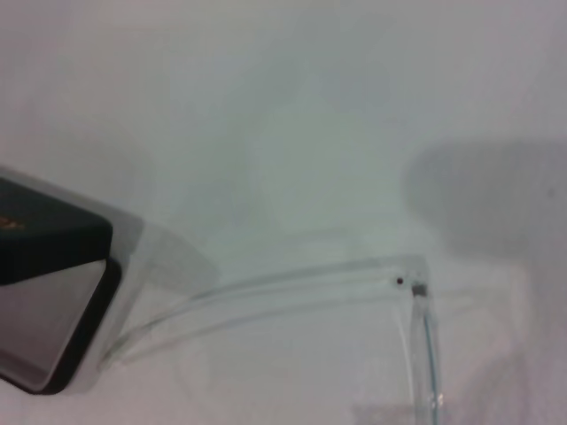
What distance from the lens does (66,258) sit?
0.221 m

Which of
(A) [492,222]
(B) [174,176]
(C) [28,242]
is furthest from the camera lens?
(B) [174,176]

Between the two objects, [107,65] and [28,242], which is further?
[107,65]

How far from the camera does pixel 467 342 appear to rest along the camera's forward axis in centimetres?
22.0

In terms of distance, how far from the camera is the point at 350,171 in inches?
10.09

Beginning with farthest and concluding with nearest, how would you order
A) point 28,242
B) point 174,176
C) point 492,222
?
point 174,176 → point 492,222 → point 28,242

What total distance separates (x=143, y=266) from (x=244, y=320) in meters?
0.058

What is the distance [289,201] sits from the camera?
257 mm

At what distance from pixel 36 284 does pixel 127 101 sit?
0.350 ft

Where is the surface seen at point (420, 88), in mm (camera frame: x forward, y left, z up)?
(265, -64, 61)

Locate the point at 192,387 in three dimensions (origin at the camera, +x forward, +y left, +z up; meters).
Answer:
(0.235, 0.042, -0.076)

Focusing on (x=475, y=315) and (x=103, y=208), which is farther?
(x=103, y=208)

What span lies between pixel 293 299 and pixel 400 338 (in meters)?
0.049

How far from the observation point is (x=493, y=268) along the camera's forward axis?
0.228 meters

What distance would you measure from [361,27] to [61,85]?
0.170m

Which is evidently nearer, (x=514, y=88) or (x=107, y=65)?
(x=514, y=88)

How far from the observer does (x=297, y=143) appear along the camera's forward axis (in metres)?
0.267

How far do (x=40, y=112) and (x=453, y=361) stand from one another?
25.1 cm

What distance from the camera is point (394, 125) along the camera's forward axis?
0.260m

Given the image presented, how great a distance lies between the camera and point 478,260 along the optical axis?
0.231m

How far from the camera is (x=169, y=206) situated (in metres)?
0.268

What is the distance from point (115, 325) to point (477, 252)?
0.167 meters

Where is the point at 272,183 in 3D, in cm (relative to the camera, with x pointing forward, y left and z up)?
(26.2, 0.8, 1.5)
